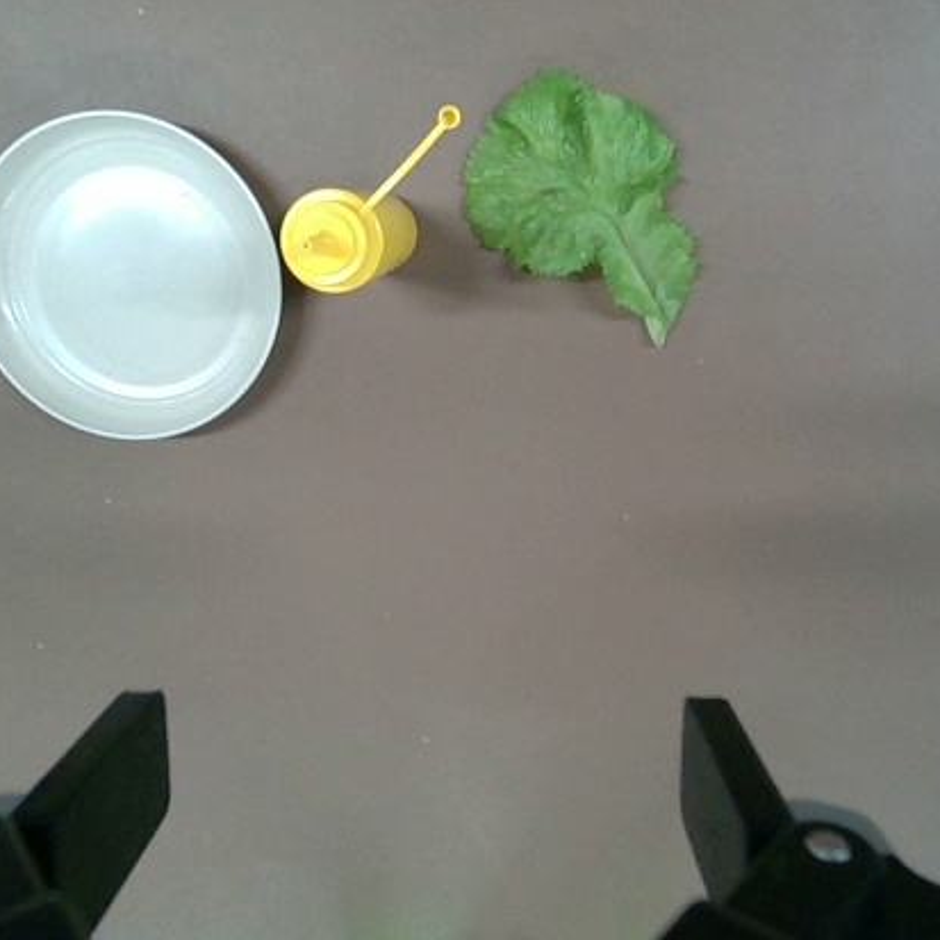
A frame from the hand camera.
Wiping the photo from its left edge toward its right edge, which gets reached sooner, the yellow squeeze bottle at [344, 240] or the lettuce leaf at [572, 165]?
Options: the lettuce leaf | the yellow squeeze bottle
the yellow squeeze bottle
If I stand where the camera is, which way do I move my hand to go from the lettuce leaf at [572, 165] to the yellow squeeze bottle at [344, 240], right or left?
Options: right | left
left
